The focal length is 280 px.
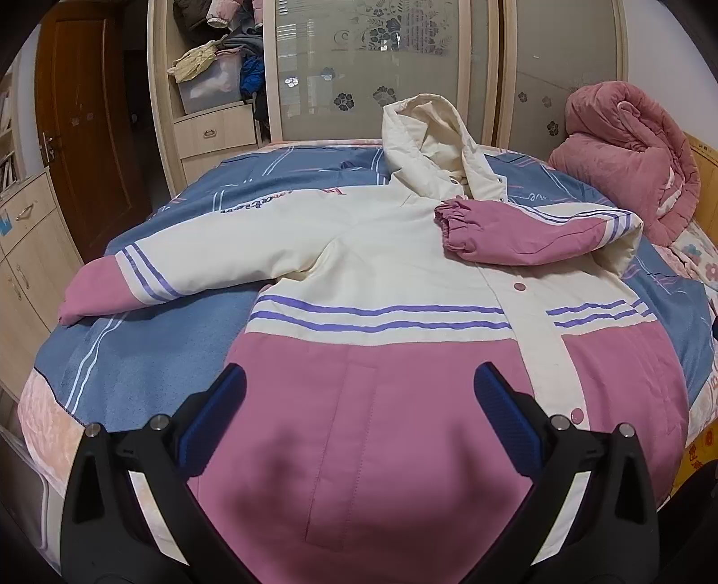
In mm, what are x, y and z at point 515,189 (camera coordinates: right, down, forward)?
(397, -244, 587)

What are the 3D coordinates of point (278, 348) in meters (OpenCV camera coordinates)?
(-0.062, 0.047, 0.201)

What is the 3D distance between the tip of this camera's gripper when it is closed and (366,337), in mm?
91

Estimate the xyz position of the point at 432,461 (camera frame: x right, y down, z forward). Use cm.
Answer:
(4.7, 11.2, 14.6)

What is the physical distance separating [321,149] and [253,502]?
89.0 cm

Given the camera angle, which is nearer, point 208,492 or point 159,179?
point 208,492

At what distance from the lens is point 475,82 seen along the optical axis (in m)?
0.859

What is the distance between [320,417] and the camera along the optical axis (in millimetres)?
168

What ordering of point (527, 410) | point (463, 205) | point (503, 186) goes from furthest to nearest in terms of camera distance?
point (503, 186) → point (463, 205) → point (527, 410)

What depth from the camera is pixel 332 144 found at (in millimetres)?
902

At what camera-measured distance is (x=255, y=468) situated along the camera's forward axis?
14.0 centimetres

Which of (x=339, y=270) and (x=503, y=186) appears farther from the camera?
(x=503, y=186)

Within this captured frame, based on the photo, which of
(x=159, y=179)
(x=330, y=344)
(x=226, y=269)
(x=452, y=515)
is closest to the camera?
(x=452, y=515)

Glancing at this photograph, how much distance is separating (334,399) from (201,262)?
8.19 inches

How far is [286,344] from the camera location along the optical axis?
0.671ft

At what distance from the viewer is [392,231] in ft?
1.185

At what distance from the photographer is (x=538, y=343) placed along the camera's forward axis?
0.710 feet

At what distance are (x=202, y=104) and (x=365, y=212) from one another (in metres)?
1.178

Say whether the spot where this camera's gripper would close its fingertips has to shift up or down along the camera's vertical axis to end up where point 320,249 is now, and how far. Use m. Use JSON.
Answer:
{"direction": "up", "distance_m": 0.074}

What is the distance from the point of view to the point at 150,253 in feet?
1.010

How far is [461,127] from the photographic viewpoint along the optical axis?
471mm

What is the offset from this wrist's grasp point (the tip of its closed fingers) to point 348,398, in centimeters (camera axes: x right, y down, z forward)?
(-0.7, 4.2, 4.8)

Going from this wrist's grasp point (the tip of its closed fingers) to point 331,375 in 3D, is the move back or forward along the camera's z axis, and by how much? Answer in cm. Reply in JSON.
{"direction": "forward", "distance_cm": 6.0}

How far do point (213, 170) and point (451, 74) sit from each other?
3.225 ft

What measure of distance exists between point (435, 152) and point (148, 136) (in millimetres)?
2496

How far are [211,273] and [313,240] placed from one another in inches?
4.67

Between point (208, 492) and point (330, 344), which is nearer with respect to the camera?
point (208, 492)
